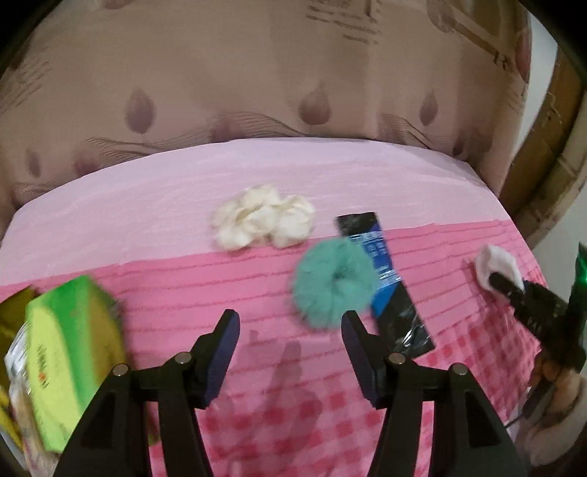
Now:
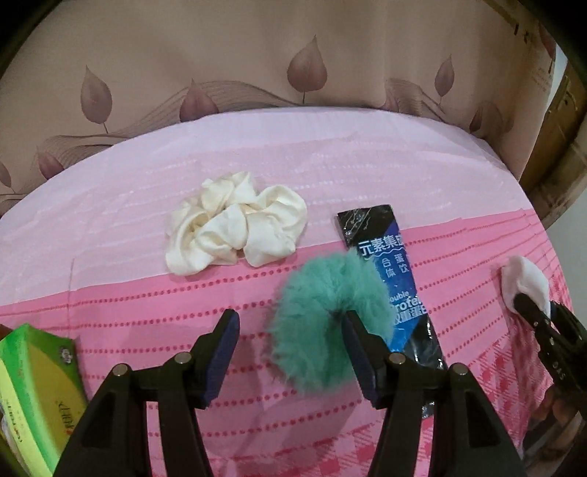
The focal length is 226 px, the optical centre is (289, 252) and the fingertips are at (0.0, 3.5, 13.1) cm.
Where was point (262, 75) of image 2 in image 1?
[279, 111]
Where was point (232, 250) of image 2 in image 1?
[264, 235]
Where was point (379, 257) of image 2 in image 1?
[366, 244]
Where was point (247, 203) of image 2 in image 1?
[275, 205]
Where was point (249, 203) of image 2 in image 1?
[277, 205]
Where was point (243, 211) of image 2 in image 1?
[273, 210]
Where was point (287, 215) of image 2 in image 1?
[302, 215]
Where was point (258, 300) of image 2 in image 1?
[281, 270]
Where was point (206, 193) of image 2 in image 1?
[246, 196]
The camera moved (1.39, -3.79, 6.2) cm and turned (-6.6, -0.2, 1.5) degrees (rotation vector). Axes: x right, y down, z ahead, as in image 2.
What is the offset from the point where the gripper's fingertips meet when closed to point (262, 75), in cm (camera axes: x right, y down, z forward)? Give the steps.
Same point in image 1: (279, 111)
Lens distortion: too large to triangulate
Depth: about 21.2 cm
Right of the camera: about -3.3 cm
Down from the camera: about -21.7 cm
From the fingertips = (right, down, depth) - fingertips = (-3.3, -21.7, 21.2) - (0.0, 3.5, 13.1) = (-3.3, -25.2, 8.1) cm
Between the fingers? no
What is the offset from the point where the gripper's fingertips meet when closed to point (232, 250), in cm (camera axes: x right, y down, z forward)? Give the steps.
Same point in image 1: (264, 235)
Lens distortion: small
Without the rotation = (264, 235) rotated by (6.6, 0.2, -1.5) degrees = (264, 209)
Disparity in y = 209 - 250 = -41 px
Pixels from centre = 209 - 252 = -43 px
Depth = (focal length * move down - pixels from centre * move ahead) / disparity = (226 * (-3.79) - (-43) * 6.2) / (-41) = (-856.54 - (-266.6)) / (-41) = -589.94 / (-41) = 14.4 cm
Right of the camera = (x - centre x) * depth / focal length = (232 - 289) * 14.4 / 226 = -3.6 cm
Down from the camera = (y - centre y) * depth / focal length = (250 - 252) * 14.4 / 226 = -0.1 cm
From the fingertips = (right, down, depth) - fingertips = (-3.6, -0.1, 14.4) - (0.0, 3.5, 13.1) = (-3.6, -3.6, 1.3) cm
Between the fingers? no
